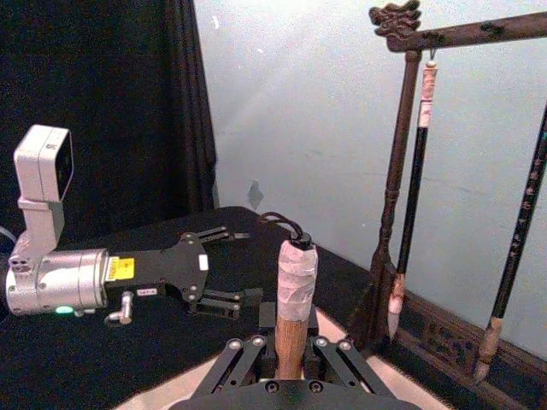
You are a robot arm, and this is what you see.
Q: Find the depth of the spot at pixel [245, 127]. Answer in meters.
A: 0.796 m.
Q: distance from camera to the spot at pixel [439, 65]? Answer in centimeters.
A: 40.9 cm.
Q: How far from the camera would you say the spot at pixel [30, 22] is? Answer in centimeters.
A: 68.9 cm.
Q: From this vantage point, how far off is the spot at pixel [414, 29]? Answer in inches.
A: 10.7 in.
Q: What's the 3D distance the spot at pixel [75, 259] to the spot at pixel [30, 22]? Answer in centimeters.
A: 65.1 cm.
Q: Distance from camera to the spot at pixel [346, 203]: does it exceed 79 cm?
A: No.
